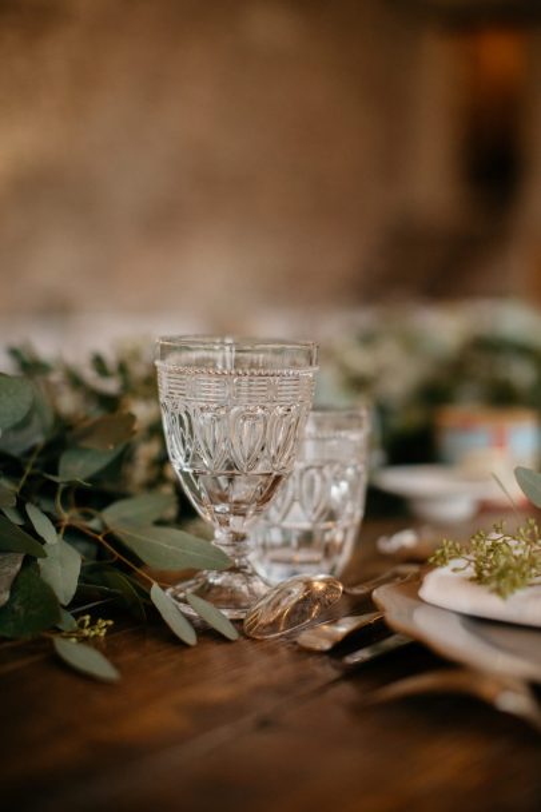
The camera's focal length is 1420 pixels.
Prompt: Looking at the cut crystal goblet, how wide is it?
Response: The real width of the cut crystal goblet is roughly 7.1 centimeters.

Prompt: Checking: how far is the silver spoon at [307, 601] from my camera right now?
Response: The photo places the silver spoon at [307, 601] at a depth of 75.9 centimeters.

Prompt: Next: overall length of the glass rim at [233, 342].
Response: Judging from the image, the glass rim at [233, 342] is about 9.0 centimeters long.

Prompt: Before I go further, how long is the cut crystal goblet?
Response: The estimated length of the cut crystal goblet is 14.8 centimeters.

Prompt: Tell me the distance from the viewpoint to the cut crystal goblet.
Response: The camera sees the cut crystal goblet at a depth of 76.0 centimeters.

